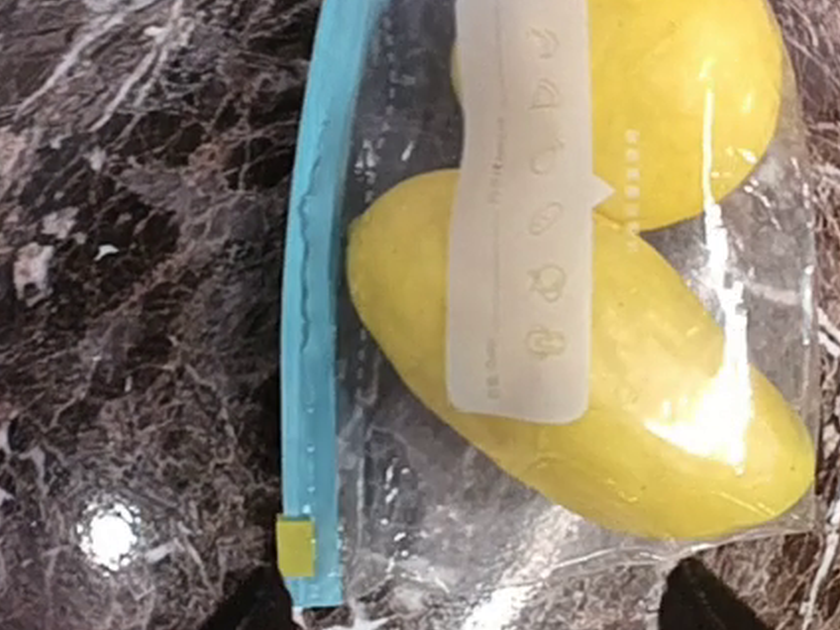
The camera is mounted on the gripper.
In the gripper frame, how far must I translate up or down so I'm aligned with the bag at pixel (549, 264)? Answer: up 3.3 cm
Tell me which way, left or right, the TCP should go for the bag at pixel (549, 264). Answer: right
